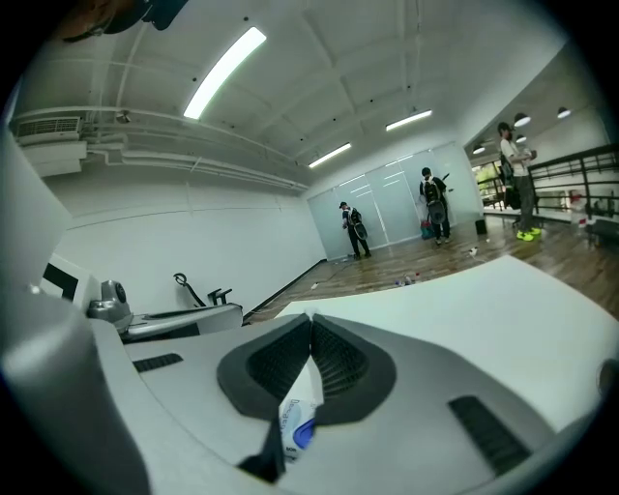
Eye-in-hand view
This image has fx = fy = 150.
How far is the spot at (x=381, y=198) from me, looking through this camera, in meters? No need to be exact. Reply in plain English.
From where the picture was taken, the spot at (x=381, y=198) is about 3.88 m away.

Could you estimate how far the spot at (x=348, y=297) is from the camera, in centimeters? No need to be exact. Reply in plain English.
The distance from the camera to the spot at (x=348, y=297) is 53 cm.

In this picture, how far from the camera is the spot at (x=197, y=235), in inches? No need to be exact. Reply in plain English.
The spot at (x=197, y=235) appears at a camera distance of 80 in.

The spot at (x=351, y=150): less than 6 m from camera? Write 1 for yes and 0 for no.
1

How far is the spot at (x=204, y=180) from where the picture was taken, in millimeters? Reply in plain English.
The distance from the camera to the spot at (x=204, y=180) is 2283 mm.

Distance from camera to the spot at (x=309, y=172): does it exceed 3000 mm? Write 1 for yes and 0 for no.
1

